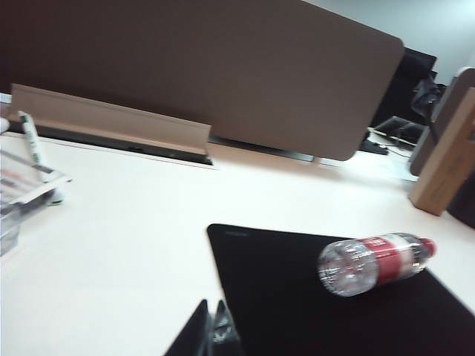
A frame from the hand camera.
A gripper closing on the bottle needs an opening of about 5.9 centimeters.
